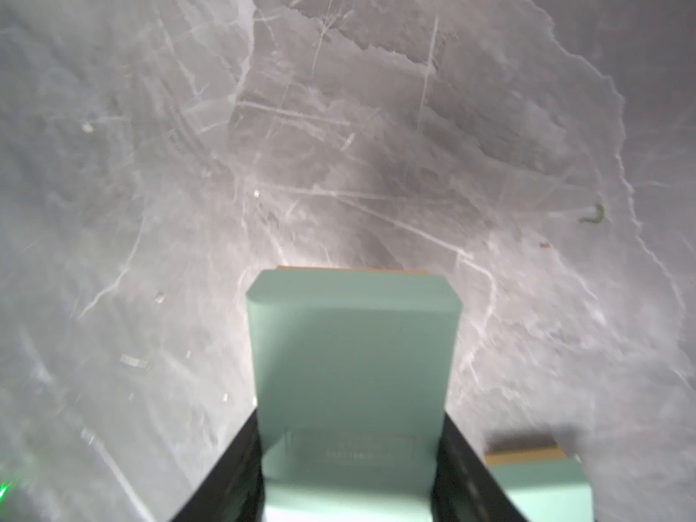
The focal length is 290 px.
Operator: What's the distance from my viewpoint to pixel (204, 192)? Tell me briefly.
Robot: From where the picture was taken, pixel (204, 192) is about 175 mm away.
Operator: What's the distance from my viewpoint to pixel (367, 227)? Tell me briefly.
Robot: From where the picture was taken, pixel (367, 227) is about 174 mm away.
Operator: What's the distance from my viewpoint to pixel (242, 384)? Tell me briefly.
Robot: From where the picture was taken, pixel (242, 384) is about 201 mm away.
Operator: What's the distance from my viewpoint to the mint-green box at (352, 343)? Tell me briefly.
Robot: From where the picture was taken, the mint-green box at (352, 343) is about 73 mm away.
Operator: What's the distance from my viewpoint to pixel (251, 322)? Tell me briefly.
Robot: From where the picture was taken, pixel (251, 322) is about 72 mm away.
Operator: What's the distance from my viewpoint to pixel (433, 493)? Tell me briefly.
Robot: From where the picture was taken, pixel (433, 493) is about 88 mm away.
